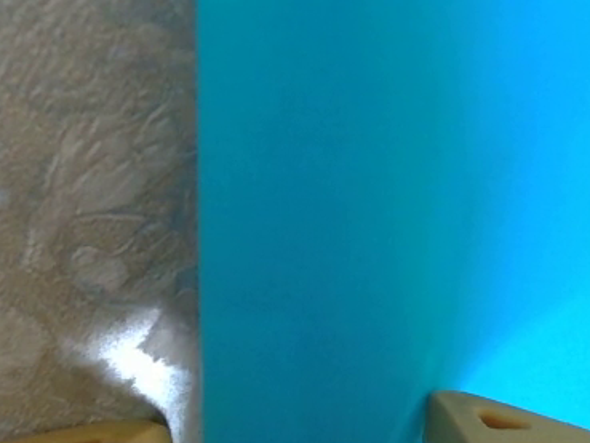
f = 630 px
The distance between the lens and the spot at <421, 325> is 90 mm.
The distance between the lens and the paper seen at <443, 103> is 73 mm.
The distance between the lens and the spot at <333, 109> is 69 mm.
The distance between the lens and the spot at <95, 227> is 69 mm.
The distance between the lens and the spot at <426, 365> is 95 mm.
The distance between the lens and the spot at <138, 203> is 69 mm.
